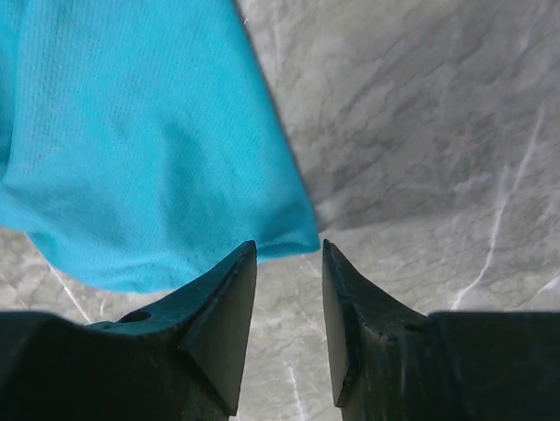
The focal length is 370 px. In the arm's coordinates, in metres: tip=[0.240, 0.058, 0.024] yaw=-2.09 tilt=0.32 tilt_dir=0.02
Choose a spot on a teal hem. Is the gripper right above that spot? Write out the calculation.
Teal hem: pixel (292, 245)
Going straight down, the gripper lands at: (293, 233)
Gap right in the image ≈ 0.000 m
Gap up in the image ≈ -0.007 m
Image right, in the arm's axes = (cos(yaw), sin(yaw)) = (cos(-2.09), sin(-2.09)) = (-0.496, -0.868)
Image up, in the arm's axes = (-sin(yaw), cos(yaw)) = (0.868, -0.496)
Move = gap right × image right + gap up × image up = 0.000 × (-0.496, -0.868) + (-0.007) × (0.868, -0.496) = (-0.006, 0.003) m
Goal = tip + move = (0.240, 0.058) + (-0.006, 0.003) = (0.234, 0.061) m
Distance to move = √((-0.006)² + 0.003²) = 0.007 m
Lined up (within 0.02 m)? 0.007 < 0.02, so yes
